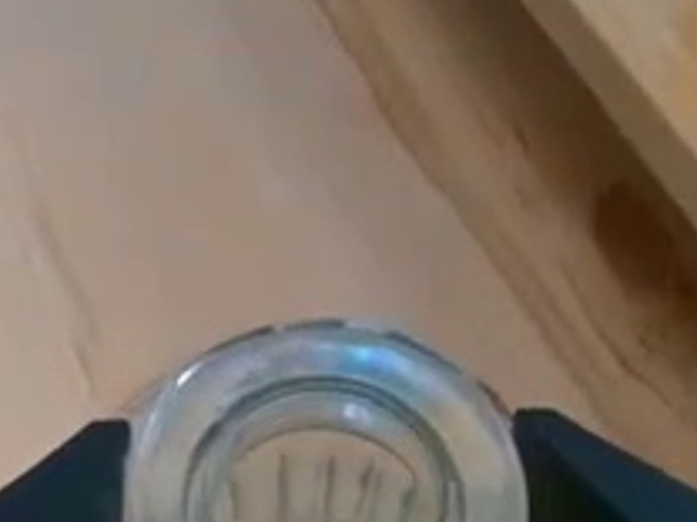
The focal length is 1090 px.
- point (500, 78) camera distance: 25 centimetres.
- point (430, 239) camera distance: 23 centimetres.
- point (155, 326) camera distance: 21 centimetres.
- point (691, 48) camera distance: 20 centimetres.
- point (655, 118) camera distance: 19 centimetres.
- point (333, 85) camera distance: 25 centimetres.
